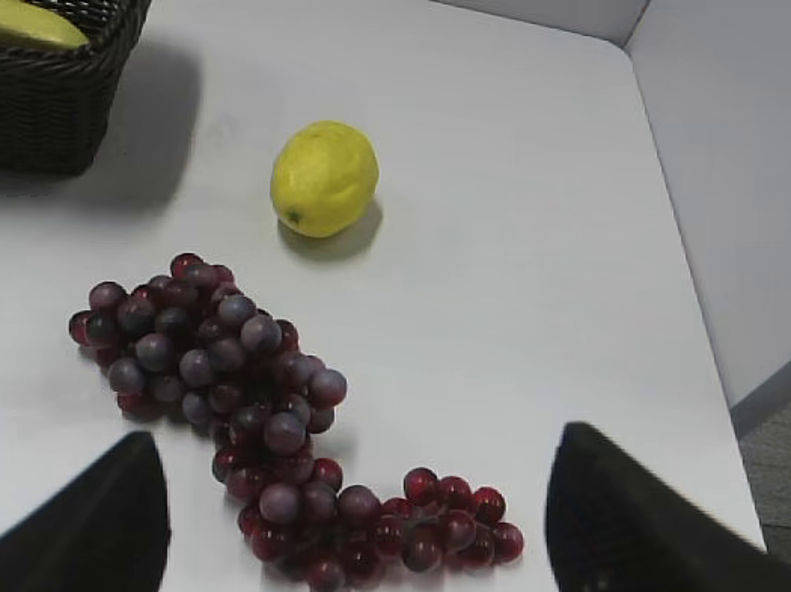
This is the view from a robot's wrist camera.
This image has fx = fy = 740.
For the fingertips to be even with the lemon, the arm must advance twelve inches.
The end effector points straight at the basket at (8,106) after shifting seven inches left and one inch up.
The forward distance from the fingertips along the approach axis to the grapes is seven inches.
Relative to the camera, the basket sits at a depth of fifteen inches.
